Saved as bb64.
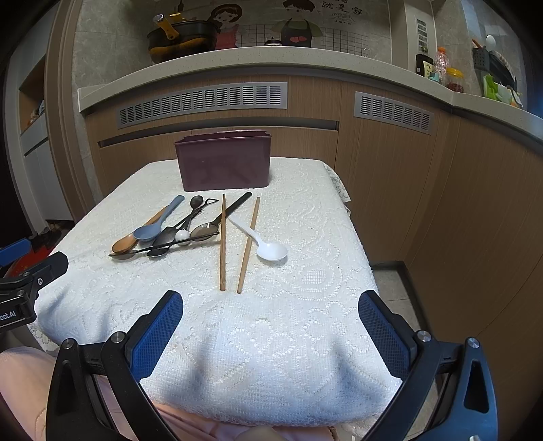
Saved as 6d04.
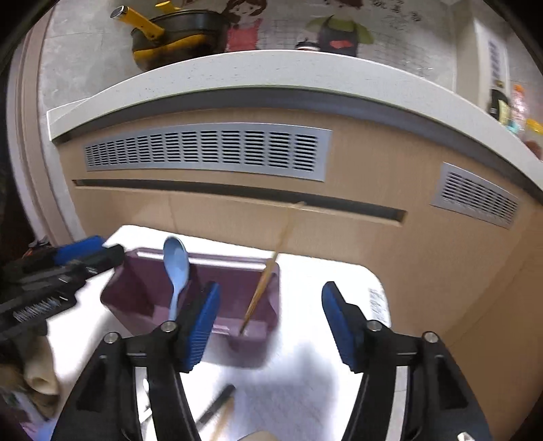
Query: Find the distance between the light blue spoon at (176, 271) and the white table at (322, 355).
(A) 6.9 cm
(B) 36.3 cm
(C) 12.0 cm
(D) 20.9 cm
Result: D
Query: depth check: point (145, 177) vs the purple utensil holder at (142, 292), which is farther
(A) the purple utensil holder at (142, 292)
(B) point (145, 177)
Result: B
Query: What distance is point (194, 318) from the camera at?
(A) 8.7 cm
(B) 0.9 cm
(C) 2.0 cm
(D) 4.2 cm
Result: A
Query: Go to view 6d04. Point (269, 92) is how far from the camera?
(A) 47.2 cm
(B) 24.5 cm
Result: B
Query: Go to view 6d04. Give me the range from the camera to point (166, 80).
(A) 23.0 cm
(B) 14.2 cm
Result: A
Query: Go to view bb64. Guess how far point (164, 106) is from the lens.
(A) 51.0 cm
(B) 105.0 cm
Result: A
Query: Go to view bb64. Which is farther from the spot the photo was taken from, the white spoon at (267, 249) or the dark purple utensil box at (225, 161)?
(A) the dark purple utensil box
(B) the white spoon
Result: A
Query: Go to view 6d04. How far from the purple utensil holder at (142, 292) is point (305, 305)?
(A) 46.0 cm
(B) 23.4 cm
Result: B
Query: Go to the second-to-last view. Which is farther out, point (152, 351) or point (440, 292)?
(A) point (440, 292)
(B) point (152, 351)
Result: A
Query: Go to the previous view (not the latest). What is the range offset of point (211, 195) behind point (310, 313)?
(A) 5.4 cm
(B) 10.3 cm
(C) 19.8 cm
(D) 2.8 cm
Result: C
